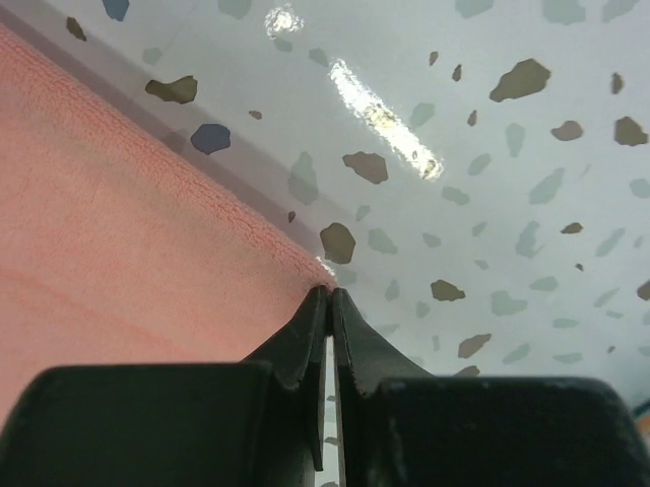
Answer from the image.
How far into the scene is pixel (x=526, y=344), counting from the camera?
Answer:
around 0.221 m
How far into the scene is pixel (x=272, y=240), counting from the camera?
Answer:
around 0.171 m
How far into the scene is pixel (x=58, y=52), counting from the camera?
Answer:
around 0.143 m
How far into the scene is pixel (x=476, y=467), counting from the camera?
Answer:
around 0.029 m
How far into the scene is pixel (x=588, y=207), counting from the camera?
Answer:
around 0.189 m
